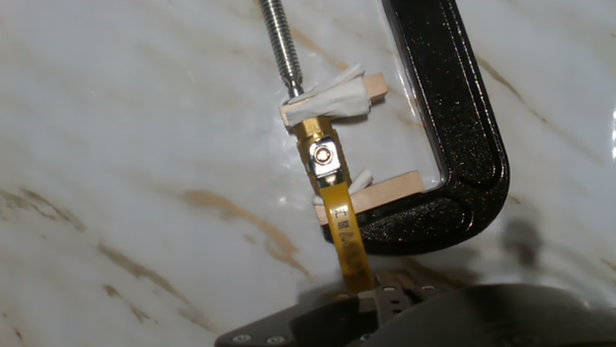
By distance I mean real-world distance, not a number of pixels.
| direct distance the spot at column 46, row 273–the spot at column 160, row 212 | 9.5 centimetres |
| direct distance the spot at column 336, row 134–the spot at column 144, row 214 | 15.4 centimetres |
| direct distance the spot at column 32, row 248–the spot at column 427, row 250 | 29.0 centimetres |
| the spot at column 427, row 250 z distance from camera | 31.1 centimetres |
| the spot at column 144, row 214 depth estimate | 33.5 centimetres |
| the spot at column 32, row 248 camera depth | 33.6 centimetres |
